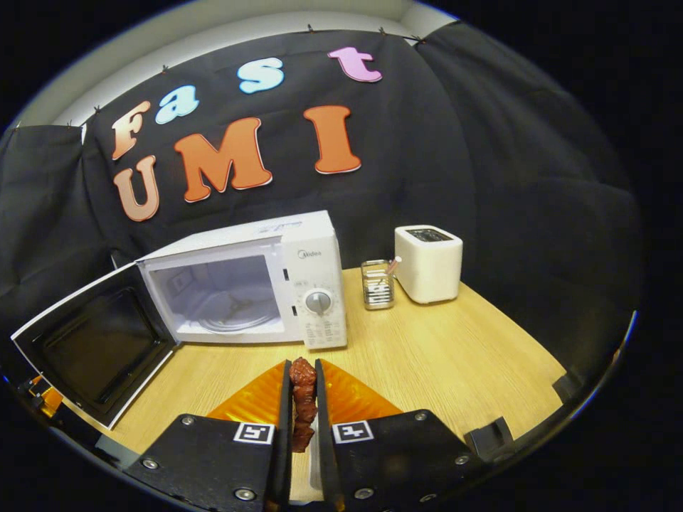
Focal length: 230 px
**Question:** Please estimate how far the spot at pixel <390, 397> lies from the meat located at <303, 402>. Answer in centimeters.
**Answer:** Straight line: 25.9 cm.

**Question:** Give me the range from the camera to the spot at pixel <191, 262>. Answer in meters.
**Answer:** About 0.347 m.

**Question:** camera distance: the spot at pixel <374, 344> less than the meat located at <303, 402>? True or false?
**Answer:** False.

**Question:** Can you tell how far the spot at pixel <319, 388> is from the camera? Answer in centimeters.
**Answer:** Roughly 9.4 cm.

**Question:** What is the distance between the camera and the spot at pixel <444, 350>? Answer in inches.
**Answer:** It's roughly 14.1 in from the lens.

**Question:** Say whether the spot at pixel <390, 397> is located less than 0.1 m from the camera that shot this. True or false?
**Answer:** False.

